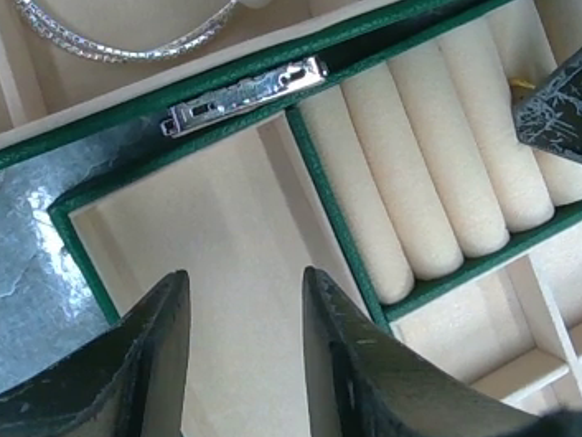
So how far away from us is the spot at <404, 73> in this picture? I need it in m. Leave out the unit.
0.178
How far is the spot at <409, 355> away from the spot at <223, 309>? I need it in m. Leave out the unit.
0.101
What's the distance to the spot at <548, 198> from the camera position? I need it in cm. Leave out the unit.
19.1
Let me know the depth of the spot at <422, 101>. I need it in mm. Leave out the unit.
180
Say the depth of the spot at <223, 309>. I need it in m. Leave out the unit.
0.191
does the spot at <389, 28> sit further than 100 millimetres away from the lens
Yes.
